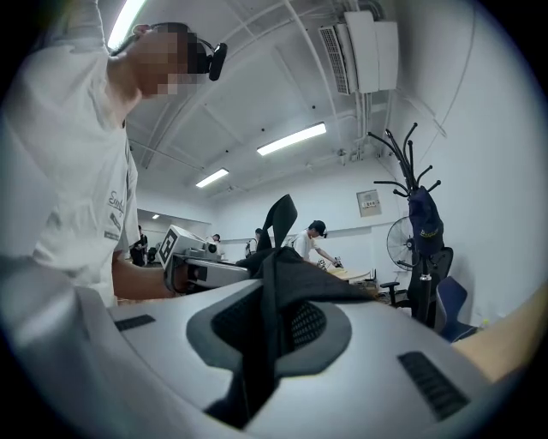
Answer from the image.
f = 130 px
more remote of the spot at 174,269 and the spot at 225,135: spot at 225,135
range to the spot at 351,246 (metres): 2.50
measured depth of the spot at 337,228 (metres): 2.67
lens-to-spot at 346,138 distance (metres): 2.18
dist the spot at 174,269 to the spot at 337,228 (metres): 2.95
the spot at 319,144 depth (from camera) (metres): 2.48
estimated 3D distance, the spot at 351,246 to the spot at 346,138 (metres): 2.26
estimated depth of the spot at 387,171 (metres): 2.24
